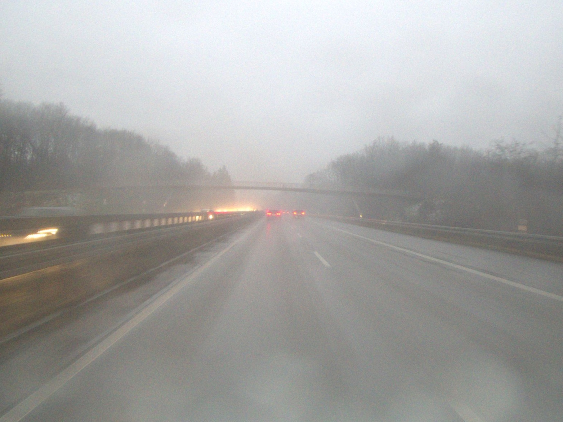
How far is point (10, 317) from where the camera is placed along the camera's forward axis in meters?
7.00

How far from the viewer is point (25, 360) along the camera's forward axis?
19.7ft

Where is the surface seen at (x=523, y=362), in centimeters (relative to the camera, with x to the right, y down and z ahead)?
(251, 149, 598)

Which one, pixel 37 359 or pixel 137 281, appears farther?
pixel 137 281

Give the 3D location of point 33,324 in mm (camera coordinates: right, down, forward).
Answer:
(-3048, 1333, 7213)

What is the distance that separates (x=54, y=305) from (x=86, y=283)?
1.99m

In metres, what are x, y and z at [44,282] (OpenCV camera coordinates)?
(-4.20, 1.22, 10.42)

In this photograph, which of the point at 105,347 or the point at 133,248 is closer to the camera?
the point at 105,347

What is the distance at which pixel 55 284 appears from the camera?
34.0ft

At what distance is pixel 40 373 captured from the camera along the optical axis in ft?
18.0

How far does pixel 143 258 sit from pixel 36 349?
921cm

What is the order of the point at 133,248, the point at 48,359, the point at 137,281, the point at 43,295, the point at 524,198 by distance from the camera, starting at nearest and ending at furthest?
1. the point at 48,359
2. the point at 43,295
3. the point at 137,281
4. the point at 133,248
5. the point at 524,198

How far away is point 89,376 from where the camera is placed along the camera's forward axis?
5645 mm

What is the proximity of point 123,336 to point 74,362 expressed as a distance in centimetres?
138

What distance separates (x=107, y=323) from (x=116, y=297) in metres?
1.99

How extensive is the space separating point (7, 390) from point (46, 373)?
43 centimetres

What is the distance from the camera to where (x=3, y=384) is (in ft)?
17.0

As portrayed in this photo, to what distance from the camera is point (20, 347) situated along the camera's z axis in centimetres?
639

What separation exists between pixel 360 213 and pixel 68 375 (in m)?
62.6

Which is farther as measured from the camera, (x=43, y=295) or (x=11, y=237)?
(x=11, y=237)

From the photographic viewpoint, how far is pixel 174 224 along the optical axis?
78.5ft

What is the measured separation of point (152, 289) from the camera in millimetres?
11430

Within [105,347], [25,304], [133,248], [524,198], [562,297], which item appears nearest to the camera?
[105,347]
